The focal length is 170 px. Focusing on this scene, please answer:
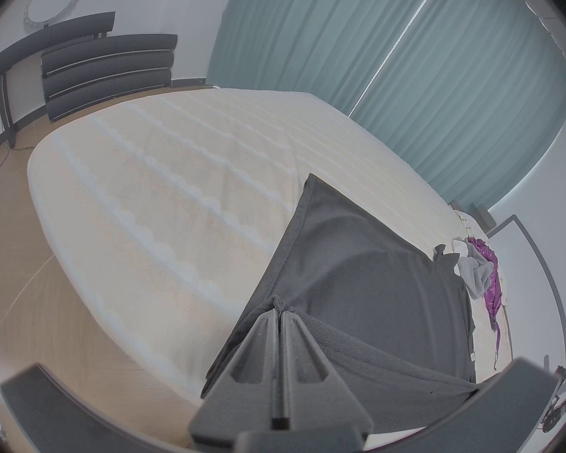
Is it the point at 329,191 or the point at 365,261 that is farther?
the point at 329,191

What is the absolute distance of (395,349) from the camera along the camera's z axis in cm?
16.7

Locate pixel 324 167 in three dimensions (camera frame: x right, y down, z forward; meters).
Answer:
(0.091, -0.130, 0.370)

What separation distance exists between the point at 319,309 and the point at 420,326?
19.3cm

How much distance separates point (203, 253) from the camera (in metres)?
0.160

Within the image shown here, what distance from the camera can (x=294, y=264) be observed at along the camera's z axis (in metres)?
0.188

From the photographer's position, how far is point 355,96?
1.192m

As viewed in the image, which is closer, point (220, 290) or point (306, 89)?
point (220, 290)

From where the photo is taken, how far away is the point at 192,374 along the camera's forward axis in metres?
0.102

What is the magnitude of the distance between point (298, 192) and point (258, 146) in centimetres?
13.0

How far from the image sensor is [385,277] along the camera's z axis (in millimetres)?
239

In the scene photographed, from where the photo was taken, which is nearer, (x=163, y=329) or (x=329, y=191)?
(x=163, y=329)

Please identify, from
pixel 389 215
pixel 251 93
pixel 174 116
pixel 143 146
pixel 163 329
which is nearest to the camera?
pixel 163 329

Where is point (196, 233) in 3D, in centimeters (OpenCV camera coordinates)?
(-8.9, 0.8, 16.7)

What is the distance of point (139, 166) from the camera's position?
0.585ft

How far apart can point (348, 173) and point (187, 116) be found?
0.388m

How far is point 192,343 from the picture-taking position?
115mm

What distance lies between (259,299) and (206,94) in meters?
0.530

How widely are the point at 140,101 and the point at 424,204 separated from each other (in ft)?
3.358

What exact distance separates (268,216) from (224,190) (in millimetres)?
65

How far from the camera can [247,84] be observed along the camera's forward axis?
151.5cm

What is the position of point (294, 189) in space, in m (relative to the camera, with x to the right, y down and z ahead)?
(0.017, -0.058, 0.272)

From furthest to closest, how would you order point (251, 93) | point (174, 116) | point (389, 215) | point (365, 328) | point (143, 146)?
point (251, 93) > point (389, 215) > point (174, 116) > point (143, 146) > point (365, 328)
